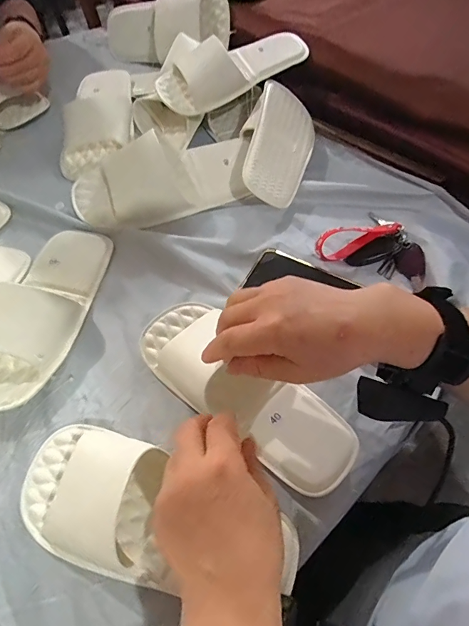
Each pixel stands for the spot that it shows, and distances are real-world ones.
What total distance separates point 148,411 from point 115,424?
32 mm

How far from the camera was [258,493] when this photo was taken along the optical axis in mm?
248

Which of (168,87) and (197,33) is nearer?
(168,87)

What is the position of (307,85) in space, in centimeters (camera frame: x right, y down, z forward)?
(11.2, -34.9, 61.2)

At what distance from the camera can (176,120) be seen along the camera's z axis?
0.608 m

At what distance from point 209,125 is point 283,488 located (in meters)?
0.532

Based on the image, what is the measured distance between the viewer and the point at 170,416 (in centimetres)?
37.4

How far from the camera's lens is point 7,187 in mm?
556

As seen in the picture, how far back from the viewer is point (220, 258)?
1.583 feet

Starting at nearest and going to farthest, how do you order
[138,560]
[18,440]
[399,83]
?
[138,560], [18,440], [399,83]

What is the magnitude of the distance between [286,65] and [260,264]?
345 mm

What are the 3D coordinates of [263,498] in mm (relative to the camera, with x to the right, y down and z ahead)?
(18, 115, 248)

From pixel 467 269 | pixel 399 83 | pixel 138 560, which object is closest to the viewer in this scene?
pixel 138 560

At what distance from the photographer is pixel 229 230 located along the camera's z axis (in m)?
0.509

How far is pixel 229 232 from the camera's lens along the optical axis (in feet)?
1.665

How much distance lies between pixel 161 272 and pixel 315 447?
10.15 inches

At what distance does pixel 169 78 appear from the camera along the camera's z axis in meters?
0.582

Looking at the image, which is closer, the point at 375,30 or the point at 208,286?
the point at 208,286

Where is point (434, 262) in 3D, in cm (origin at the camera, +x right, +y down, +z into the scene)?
(23.2, -5.9, 46.5)

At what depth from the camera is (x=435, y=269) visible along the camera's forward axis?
0.463 metres

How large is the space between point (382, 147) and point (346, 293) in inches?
15.81

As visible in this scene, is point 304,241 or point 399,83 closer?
point 304,241

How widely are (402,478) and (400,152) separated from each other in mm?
761
